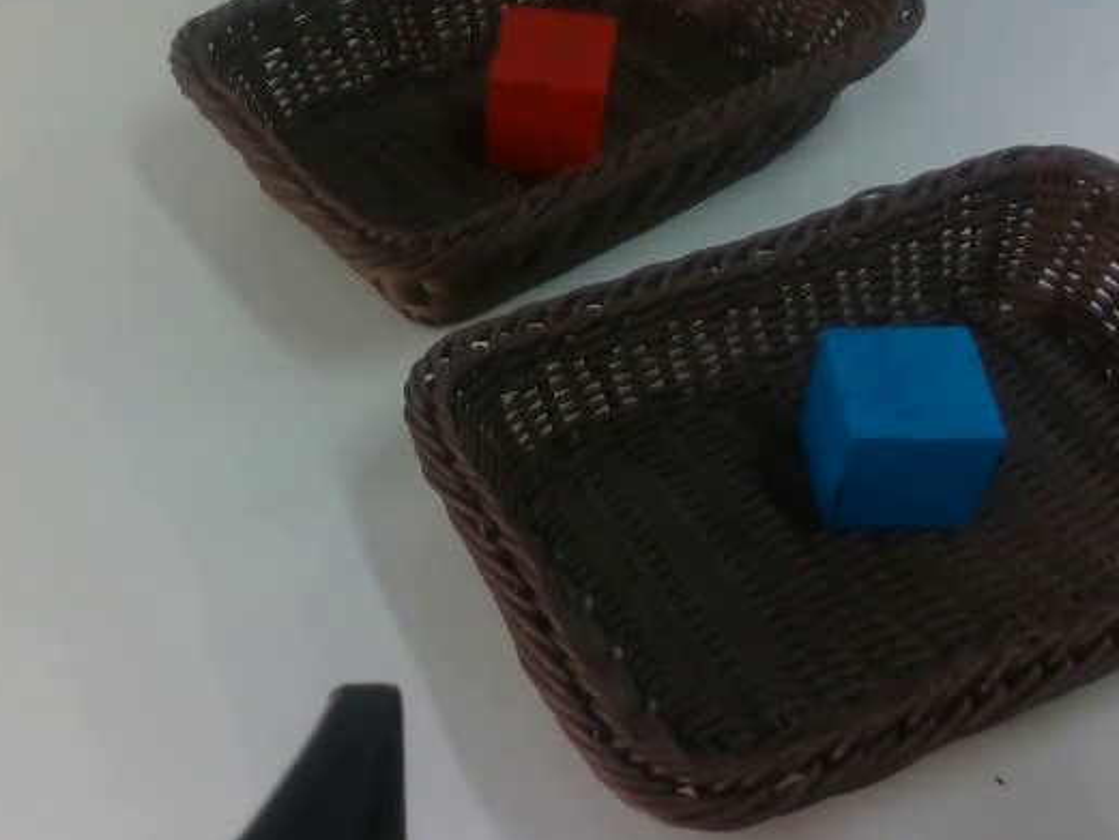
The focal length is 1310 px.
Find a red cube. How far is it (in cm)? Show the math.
Pixel: (553, 63)
Endpoints: (536, 172), (560, 11)
Size in pixels = sqrt((560 - 536)^2 + (172 - 11)^2) = 163 px
Actual size: about 6.8 cm
Distance from the camera = focal length * actual size / size in pixels = 1310 * 6.8 / 163 = 54.7 cm
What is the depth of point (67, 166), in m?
0.62
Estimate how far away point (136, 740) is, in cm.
42.8
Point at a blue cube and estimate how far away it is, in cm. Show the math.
Pixel: (900, 428)
Endpoints: (802, 428), (1004, 428)
Size in pixels = 1004 - 802 = 202 px
Actual size: about 6.9 cm
Distance from the camera = focal length * actual size / size in pixels = 1310 * 6.9 / 202 = 44.7 cm
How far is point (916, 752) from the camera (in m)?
0.36
